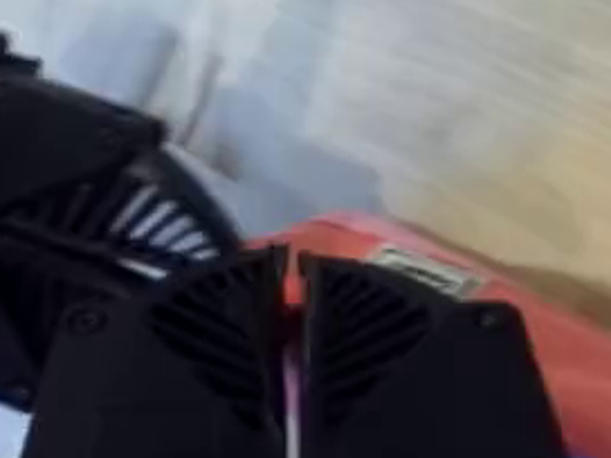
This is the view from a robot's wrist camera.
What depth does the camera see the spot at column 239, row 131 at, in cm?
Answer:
35.9 cm
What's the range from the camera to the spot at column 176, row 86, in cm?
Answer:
37.8 cm
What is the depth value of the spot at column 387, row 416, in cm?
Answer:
12.5 cm
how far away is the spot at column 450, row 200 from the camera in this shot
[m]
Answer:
0.308 m
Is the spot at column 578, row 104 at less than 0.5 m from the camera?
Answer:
yep
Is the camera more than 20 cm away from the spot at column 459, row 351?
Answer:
nope
